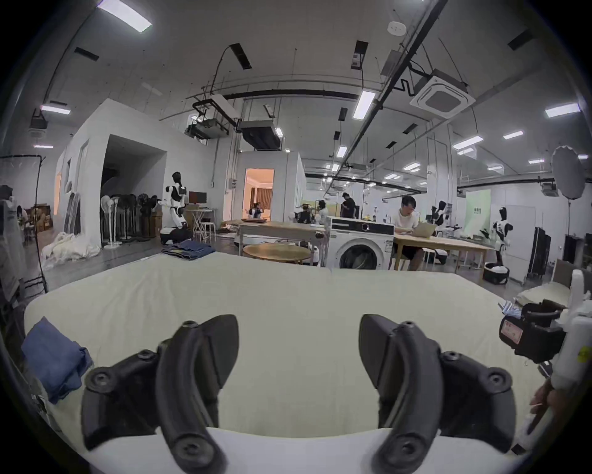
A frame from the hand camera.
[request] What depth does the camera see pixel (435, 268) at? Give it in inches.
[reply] Roughly 121.4 inches.
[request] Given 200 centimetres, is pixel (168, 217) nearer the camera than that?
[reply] no
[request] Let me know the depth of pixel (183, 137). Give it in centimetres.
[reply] 405.9 centimetres or so.
